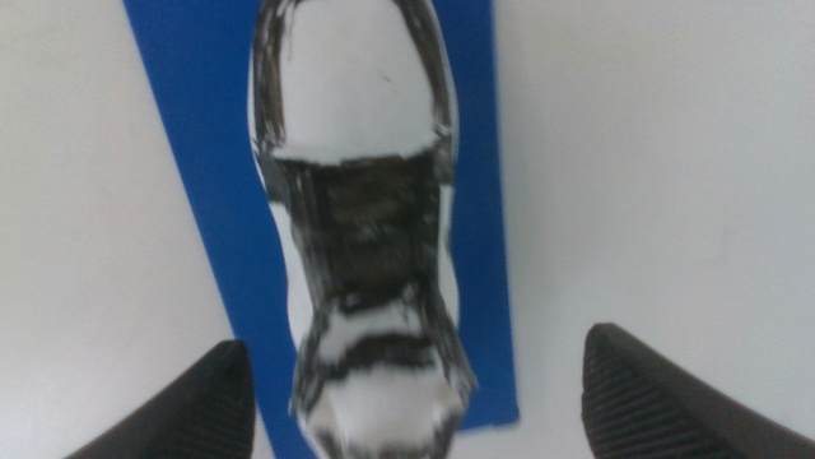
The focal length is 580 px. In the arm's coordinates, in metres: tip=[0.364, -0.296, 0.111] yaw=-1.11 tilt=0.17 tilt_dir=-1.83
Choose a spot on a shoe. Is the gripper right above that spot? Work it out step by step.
Shoe: at (363, 230)
Spot straight below the gripper: (423, 340)
Offset right in the picture ~ -0.011 m
Offset up in the picture ~ 0.022 m
Picture right, in the arm's axes = (cos(yaw), sin(yaw)) = (cos(-1.11), sin(-1.11)) = (0.445, -0.896)
Picture up, in the arm's axes = (-sin(yaw), cos(yaw)) = (0.896, 0.445)
Move = offset right * picture right + offset up * picture up = -0.011 * (0.445, -0.896) + 0.022 * (0.896, 0.445) = (0.015, 0.020) m
Goal = tip + move = (0.364, -0.296) + (0.015, 0.020) = (0.379, -0.276) m
Length of the move = sqrt(0.015**2 + 0.020**2) = 0.025 m
Lined up (within 0.02 m)? 0.025 >= 0.02, so no
